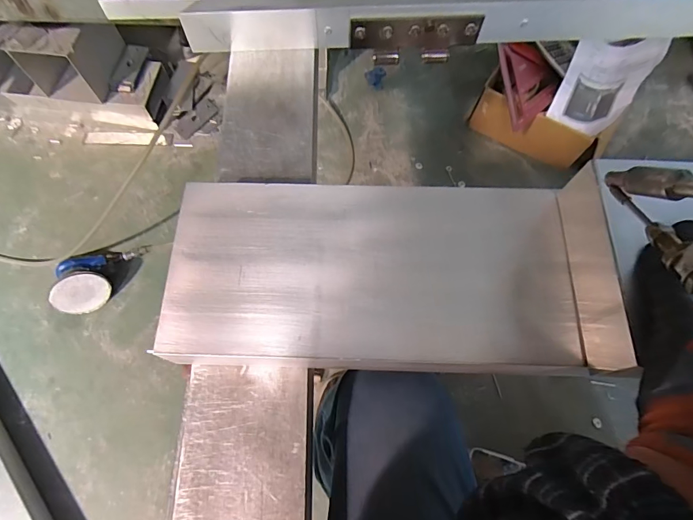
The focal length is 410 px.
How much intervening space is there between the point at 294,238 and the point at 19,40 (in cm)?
100.5

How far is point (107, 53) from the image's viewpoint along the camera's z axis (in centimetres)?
100.5

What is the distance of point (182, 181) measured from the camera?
105.8cm

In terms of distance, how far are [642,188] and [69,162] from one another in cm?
123.3

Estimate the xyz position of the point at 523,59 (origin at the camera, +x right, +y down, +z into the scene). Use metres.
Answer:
(0.433, -0.494, 1.030)

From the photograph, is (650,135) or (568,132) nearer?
(568,132)

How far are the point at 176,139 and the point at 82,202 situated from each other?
0.934ft

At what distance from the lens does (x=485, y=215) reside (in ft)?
1.157

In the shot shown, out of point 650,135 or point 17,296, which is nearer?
point 17,296

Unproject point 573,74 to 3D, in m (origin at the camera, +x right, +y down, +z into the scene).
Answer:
(0.558, -0.458, 1.038)

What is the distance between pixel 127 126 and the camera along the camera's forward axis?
3.577ft

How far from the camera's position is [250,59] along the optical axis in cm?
48.4

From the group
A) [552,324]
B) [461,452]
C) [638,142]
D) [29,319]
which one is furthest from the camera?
[638,142]

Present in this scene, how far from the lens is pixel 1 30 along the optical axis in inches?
34.83

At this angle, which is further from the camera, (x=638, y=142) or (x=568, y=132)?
(x=638, y=142)

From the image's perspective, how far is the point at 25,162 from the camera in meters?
1.060

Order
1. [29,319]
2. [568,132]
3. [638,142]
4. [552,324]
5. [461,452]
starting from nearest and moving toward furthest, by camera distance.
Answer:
[552,324], [461,452], [29,319], [568,132], [638,142]

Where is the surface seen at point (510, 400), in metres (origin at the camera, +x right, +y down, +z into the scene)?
(0.343, 0.295, 0.881)

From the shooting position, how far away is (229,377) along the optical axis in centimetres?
34.4

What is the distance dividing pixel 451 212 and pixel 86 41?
1.025m

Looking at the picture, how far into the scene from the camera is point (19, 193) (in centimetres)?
102.6

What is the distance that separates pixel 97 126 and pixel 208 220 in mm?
1011

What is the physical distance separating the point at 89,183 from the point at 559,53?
124.6 cm
